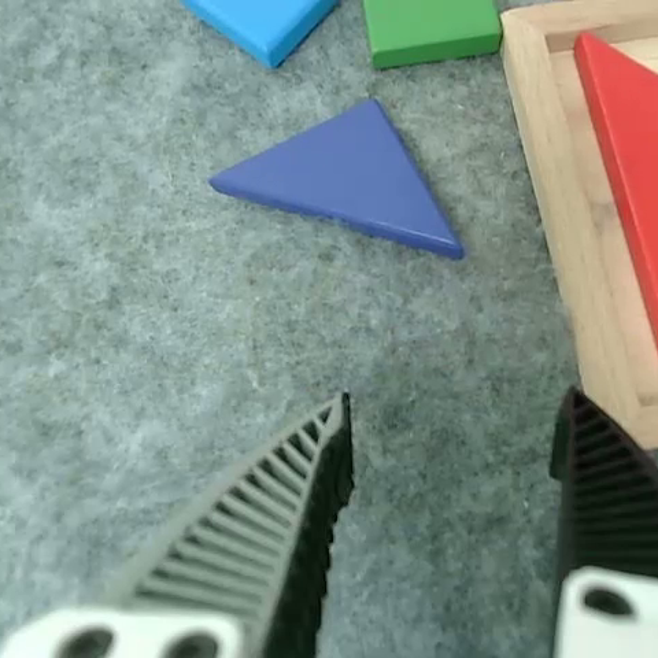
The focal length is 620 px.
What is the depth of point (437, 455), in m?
0.12
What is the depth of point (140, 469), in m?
0.12
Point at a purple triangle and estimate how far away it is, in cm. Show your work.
Position in the image: (346, 178)
Edge pixels: (335, 220), (370, 98)
Size in the image = √((370 - 335)² + (220 - 98)²) = 127 px
Real size ≈ 2.8 cm
Depth = focal length × real size / size in the image = 620 × 2.8 / 127 = 13.7 cm
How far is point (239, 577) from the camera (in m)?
0.07
